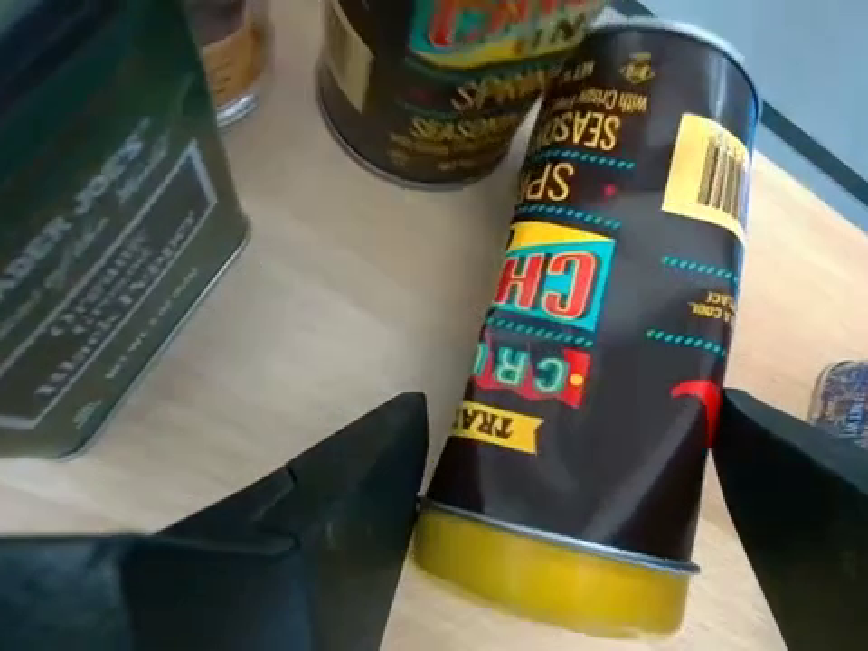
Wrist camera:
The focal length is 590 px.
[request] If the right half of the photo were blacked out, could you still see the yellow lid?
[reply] No
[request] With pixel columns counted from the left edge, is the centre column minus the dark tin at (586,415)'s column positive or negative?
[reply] Negative
